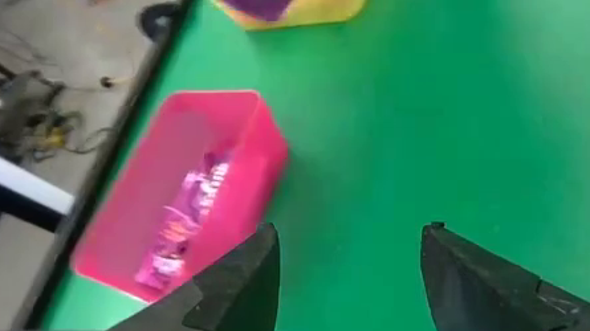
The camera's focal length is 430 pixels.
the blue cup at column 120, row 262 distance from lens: not in frame
range to the spot at pixel column 36, row 99: 3.07 m
depth excess of the spot at pixel column 84, row 12 over the spot at pixel column 480, row 227: 3.29 m
